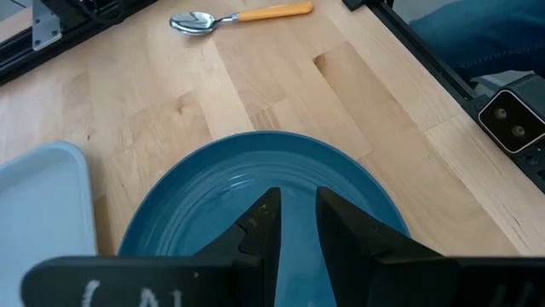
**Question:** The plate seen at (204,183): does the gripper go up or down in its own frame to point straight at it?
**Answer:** down

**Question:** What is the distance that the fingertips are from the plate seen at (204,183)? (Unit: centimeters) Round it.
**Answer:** 18 cm

